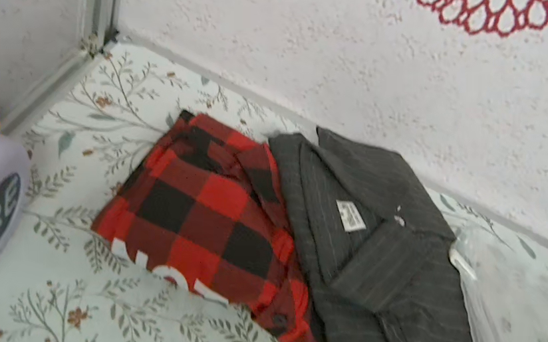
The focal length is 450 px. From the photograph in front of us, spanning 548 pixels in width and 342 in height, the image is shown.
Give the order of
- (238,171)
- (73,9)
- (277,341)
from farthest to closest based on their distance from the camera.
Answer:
1. (73,9)
2. (238,171)
3. (277,341)

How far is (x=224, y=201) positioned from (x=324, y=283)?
4.01 inches

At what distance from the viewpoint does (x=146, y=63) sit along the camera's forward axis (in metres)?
0.516

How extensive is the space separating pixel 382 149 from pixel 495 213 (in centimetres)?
16.0

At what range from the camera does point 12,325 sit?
31.3 cm

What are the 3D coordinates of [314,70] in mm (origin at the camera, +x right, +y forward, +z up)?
(48, 539, 117)

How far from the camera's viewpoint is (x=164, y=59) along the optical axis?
21.07 inches

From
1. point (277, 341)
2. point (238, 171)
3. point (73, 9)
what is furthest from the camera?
point (73, 9)

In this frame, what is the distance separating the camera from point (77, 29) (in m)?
0.519

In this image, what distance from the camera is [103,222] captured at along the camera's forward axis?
35.6 cm

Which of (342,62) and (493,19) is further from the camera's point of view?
(342,62)

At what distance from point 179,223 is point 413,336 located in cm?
19.5

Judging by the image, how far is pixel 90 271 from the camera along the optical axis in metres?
0.351

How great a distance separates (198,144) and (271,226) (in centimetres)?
10.6

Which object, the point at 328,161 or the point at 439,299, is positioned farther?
the point at 328,161

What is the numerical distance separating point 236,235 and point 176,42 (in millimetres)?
304

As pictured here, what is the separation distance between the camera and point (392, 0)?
46.2cm

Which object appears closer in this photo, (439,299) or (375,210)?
(439,299)

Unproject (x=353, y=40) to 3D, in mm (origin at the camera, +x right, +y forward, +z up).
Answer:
(90, 501, 142)

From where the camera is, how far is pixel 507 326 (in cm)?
45.9

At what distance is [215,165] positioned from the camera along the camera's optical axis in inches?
16.27

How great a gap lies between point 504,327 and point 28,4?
551 mm

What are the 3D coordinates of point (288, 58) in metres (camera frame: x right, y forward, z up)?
(0.016, 0.537, 0.132)
